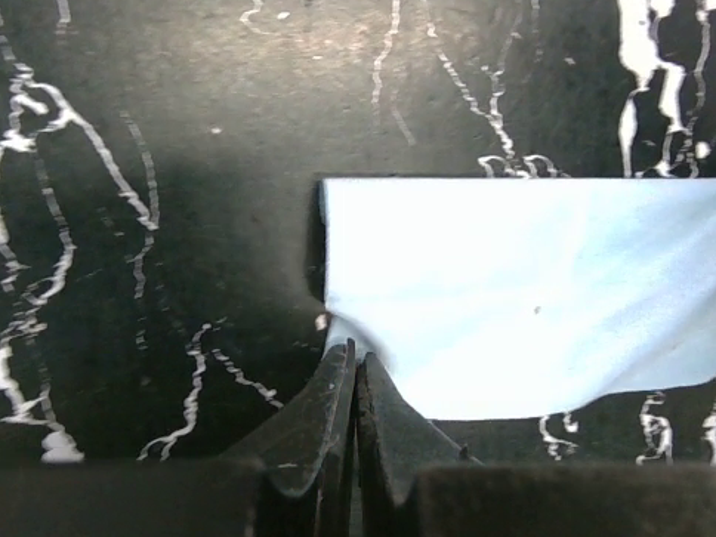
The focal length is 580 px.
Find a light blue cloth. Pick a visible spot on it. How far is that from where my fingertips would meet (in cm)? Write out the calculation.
Where the fingertips would meet: at (355, 360), depth ≈ 14.9 cm
Light blue cloth: at (509, 298), depth ≈ 15.9 cm
Forward = object depth − fingertip depth = 15.9 − 14.9 = 1.0 cm
Right of the fingertips ≈ 4.2 cm
Down from the fingertips ≈ -1.6 cm
Total distance = √(forward² + right² + down²) = √(1.0² + 4.2² + (-1.6)²) = 4.6 cm
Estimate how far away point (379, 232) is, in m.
0.145
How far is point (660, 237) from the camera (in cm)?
16.6
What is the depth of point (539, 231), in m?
0.156
